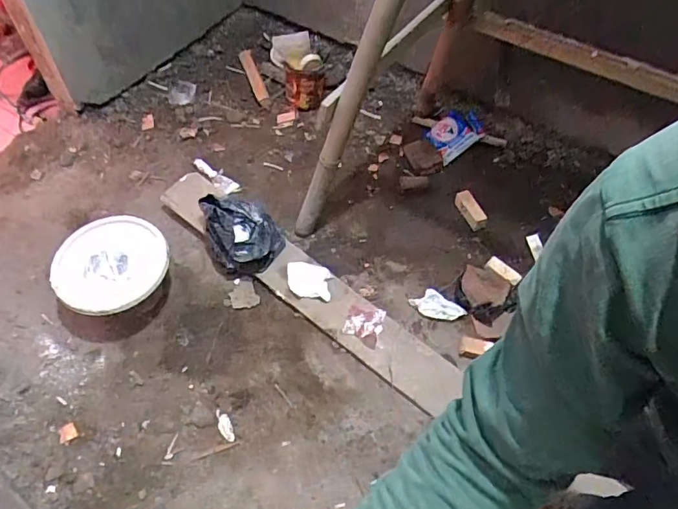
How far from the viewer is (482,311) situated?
4.592 ft

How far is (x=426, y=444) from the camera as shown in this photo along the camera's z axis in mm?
427

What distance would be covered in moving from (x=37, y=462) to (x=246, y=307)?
2.054 ft

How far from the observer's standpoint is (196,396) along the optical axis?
129.2 cm

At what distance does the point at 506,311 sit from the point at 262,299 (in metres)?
0.701

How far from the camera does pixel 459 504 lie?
0.404 meters

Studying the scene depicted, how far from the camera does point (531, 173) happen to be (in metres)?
1.727

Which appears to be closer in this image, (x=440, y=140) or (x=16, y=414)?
(x=16, y=414)

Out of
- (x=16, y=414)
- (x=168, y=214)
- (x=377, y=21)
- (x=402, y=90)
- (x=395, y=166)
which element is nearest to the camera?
(x=377, y=21)

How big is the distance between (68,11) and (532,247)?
1.668 m

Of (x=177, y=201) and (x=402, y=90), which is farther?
(x=402, y=90)

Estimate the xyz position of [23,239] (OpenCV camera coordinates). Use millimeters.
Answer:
(-986, -46, 1532)

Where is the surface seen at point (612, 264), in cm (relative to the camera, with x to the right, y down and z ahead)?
(14.2, 0.5, 25.4)

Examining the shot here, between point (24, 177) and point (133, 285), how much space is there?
73.9 cm

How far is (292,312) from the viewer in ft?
4.691

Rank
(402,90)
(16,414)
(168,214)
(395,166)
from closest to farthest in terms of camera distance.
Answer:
(16,414), (168,214), (395,166), (402,90)

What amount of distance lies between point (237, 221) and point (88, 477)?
76.2 cm

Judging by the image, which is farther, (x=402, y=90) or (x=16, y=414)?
(x=402, y=90)

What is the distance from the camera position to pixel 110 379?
132.0 centimetres

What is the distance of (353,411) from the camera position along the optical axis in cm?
128.5

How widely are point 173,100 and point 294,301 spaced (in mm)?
943

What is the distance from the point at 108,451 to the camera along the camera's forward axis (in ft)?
3.970

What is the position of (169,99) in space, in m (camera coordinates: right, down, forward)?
(-0.630, -0.577, 1.825)
